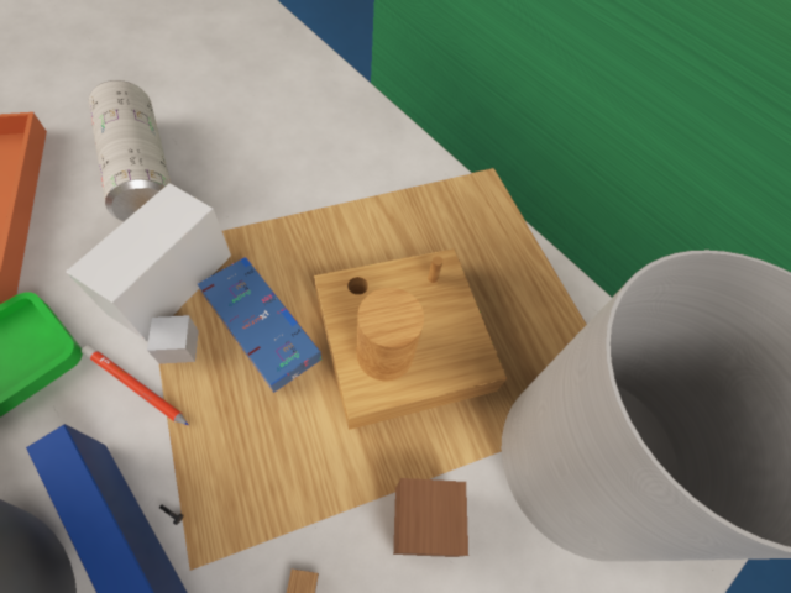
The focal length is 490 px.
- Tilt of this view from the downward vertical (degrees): 30°
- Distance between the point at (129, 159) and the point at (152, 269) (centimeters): 12 cm
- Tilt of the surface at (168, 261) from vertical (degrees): 1°
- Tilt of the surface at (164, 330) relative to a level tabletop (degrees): 0°
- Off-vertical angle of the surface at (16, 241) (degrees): 0°
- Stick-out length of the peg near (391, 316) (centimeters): 6 cm
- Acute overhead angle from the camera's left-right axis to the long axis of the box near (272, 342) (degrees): 51°
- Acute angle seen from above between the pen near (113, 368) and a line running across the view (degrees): 33°
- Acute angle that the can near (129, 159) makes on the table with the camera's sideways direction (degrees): 68°
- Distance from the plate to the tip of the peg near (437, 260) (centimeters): 3 cm
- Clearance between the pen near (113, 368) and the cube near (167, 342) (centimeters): 2 cm
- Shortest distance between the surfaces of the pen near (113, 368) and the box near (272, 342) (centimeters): 6 cm
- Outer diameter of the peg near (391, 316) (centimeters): 4 cm
